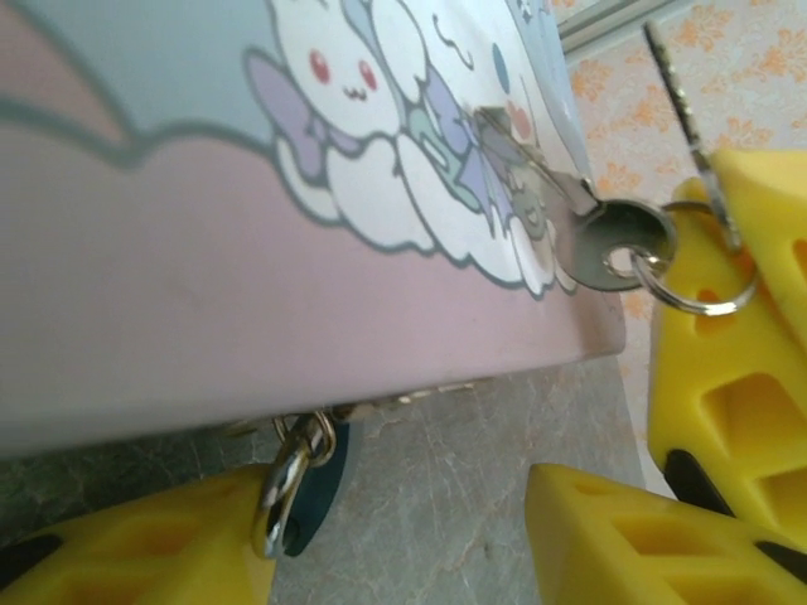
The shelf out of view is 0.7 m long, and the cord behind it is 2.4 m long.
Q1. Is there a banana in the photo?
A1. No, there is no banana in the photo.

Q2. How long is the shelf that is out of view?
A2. 0.7 m long

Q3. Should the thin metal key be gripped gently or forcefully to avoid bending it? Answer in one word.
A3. Gently

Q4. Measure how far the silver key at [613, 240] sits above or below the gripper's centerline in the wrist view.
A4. I'd say 0.050m up.

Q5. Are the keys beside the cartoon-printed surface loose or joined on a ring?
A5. They are joined on a metal ring.

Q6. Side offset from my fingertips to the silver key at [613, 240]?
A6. Something like 0.028m right.

